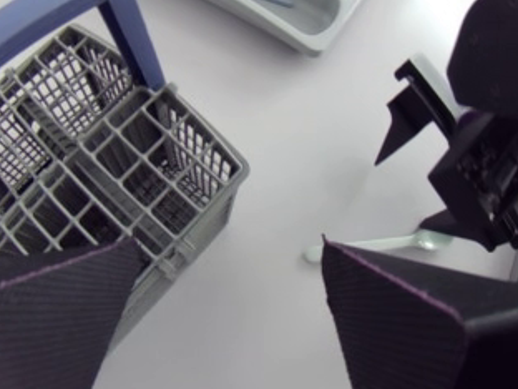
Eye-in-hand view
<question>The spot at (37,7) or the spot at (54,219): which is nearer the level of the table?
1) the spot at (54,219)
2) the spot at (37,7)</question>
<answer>1)</answer>
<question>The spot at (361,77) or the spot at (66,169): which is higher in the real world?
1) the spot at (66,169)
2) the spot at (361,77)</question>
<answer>1)</answer>
